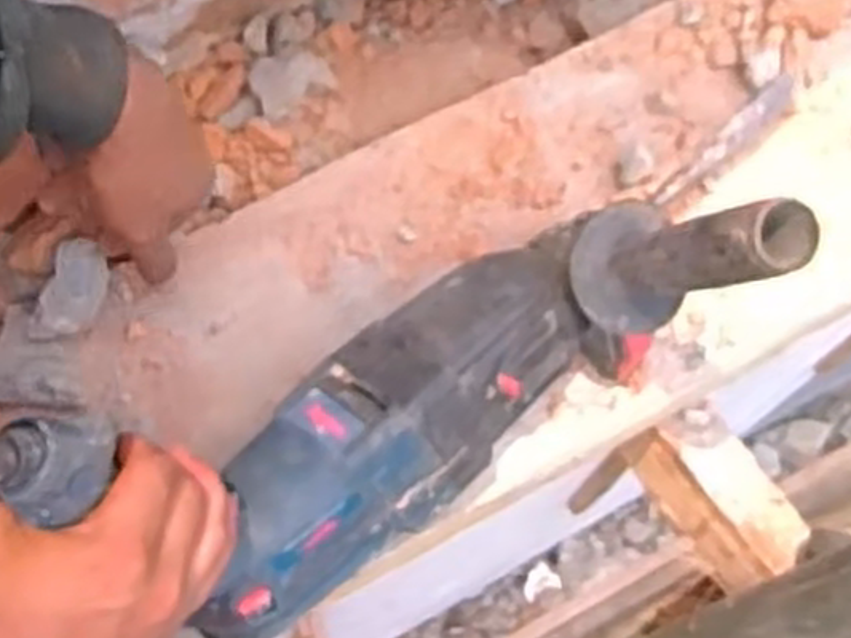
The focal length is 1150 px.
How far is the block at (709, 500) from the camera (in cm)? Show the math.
Edges: (659, 424), (776, 578)
Real span ≈ 12.3 cm
Span in pixels = √((776 − 659)² + (578 − 424)²) = 193 px
Distance = focal length × real span / span in pixels = 1150 × 12.3 / 193 = 73.3 cm
